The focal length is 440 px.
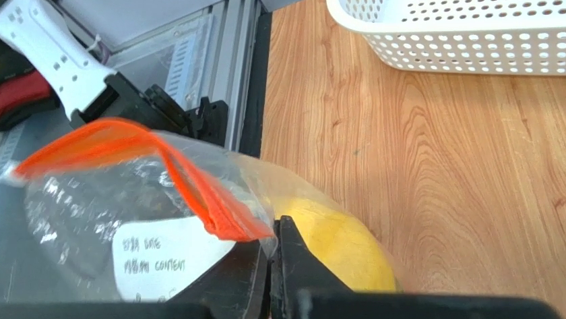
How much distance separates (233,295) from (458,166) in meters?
0.33

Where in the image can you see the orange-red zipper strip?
(147,148)

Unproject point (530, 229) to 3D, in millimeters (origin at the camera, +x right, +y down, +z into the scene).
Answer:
(179, 51, 315)

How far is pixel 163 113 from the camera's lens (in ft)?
1.30

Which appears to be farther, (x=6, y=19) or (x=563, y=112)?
(x=6, y=19)

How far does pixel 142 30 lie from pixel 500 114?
22.99 inches

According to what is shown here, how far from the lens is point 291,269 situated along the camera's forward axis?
0.09 metres

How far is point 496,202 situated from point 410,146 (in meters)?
0.09

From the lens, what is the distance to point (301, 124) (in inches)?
18.50

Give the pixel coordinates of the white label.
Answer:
[164,257]

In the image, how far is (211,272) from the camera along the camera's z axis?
9.2 centimetres

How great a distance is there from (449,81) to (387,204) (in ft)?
0.44

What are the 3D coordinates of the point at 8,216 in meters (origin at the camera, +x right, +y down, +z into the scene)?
(-0.420, 0.087, 0.645)

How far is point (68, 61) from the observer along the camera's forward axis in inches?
16.33

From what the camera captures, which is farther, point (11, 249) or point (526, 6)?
point (11, 249)

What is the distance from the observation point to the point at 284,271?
0.09 m

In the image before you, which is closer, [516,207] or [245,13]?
[516,207]

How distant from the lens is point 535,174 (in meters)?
0.33

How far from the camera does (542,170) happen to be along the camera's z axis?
33.3 cm
